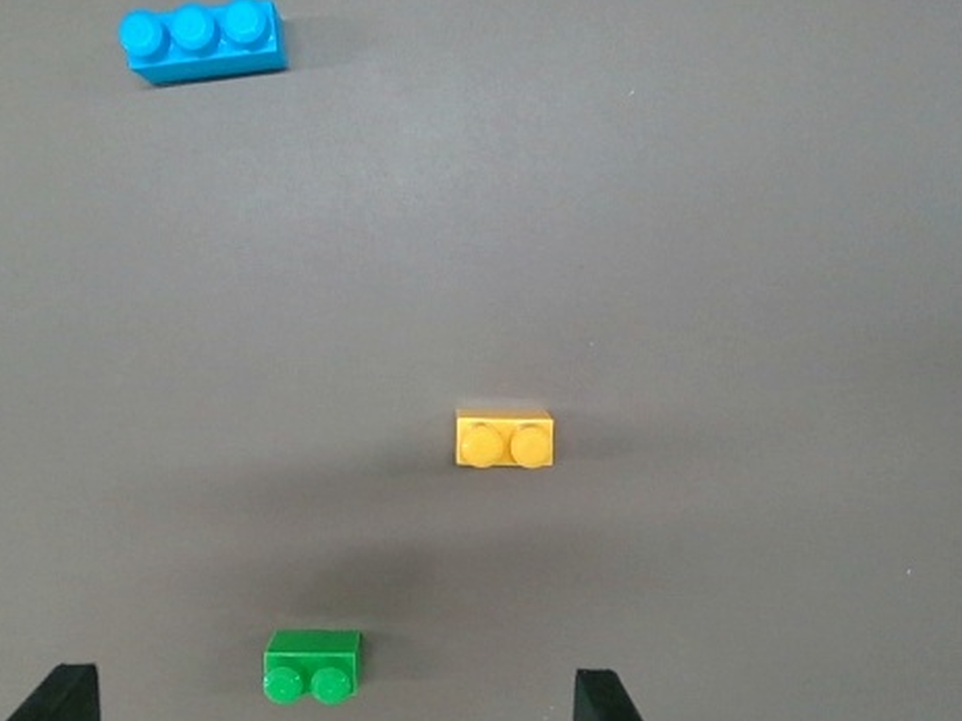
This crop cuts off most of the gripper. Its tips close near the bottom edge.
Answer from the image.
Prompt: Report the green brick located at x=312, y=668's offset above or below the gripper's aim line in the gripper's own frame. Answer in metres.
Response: Go 0.163 m down.

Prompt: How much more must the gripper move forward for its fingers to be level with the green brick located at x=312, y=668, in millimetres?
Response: Estimated 366 mm.

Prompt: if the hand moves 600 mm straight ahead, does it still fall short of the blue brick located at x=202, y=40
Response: no

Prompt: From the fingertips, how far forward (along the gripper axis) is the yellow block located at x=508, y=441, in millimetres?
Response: About 352 mm, forward only.

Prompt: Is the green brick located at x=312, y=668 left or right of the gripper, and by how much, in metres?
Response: 0.043 m left or so.

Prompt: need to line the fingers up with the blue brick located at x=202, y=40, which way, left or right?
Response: Left for the blue brick located at x=202, y=40.

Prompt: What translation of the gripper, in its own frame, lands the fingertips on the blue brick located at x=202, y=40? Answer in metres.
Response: You'd move 0.103 m left, 0.239 m up and 0.339 m forward.

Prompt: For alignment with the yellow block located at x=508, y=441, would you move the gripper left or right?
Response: Pretty sure it's right.

